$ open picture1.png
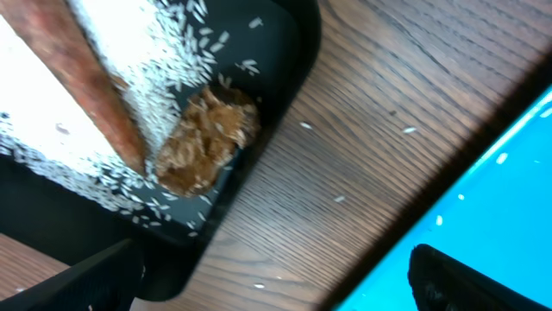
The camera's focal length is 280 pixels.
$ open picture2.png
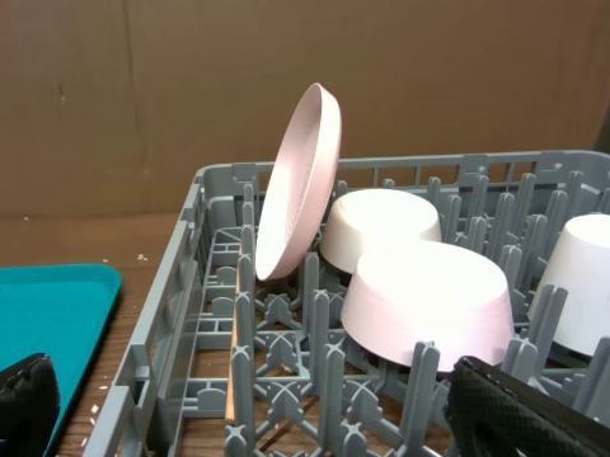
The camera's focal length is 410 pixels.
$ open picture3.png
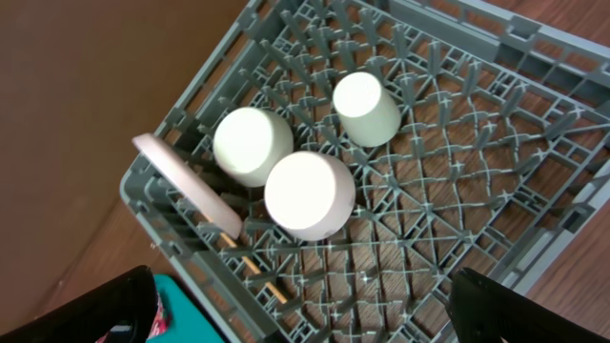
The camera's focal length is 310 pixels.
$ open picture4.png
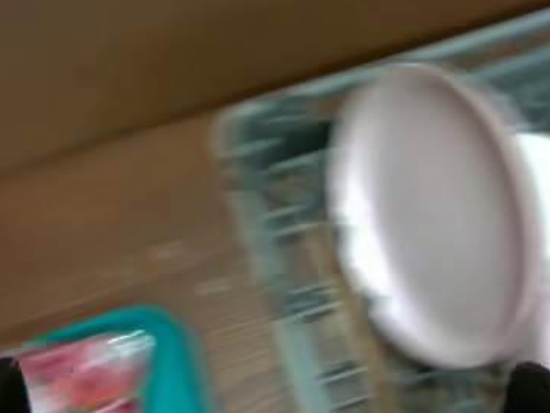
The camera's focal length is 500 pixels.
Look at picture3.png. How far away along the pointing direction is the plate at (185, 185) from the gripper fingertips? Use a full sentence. Depth-wise, along the approach, the plate at (185, 185) lies in front of the fingers by 8.5 inches.
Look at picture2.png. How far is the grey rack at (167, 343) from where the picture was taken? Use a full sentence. Seen from the camera, the grey rack at (167, 343) lies at a depth of 10.5 inches.
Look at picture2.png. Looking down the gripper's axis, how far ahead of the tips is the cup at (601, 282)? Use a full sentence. Looking down the gripper's axis, the fingertips are behind the cup at (601, 282) by 6.3 inches.
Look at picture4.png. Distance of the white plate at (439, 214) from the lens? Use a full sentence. The distance from the camera to the white plate at (439, 214) is 12.3 inches.
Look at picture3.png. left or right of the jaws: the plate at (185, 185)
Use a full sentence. Relative to the gripper, the plate at (185, 185) is on the left.
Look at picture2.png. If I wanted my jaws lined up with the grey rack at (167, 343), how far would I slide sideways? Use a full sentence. The arm's lateral step to align the jaws with the grey rack at (167, 343) is 2.2 inches left.
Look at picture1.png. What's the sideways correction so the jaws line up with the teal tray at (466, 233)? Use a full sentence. Centering the tool tip on the teal tray at (466, 233) calls for a sideways translation of 4.5 inches right.
